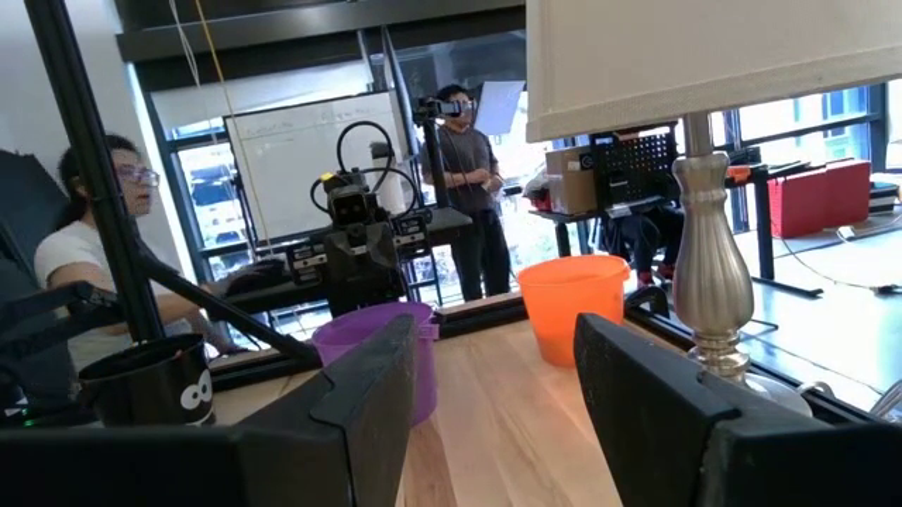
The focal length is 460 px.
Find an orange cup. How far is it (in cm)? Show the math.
Pixel: (571, 286)
Edge pixels: (531, 322), (623, 296)
Size in pixels = sqrt((623 - 531)^2 + (322 - 296)^2) = 96 px
Actual size: about 12.2 cm
Depth = focal length * actual size / size in pixels = 460 * 12.2 / 96 = 58.5 cm
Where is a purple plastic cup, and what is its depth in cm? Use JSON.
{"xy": [353, 328], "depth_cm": 58.8}
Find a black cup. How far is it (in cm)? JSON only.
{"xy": [145, 385], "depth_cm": 54.0}
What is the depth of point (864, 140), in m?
4.508
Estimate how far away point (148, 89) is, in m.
3.347
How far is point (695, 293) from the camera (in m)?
0.363
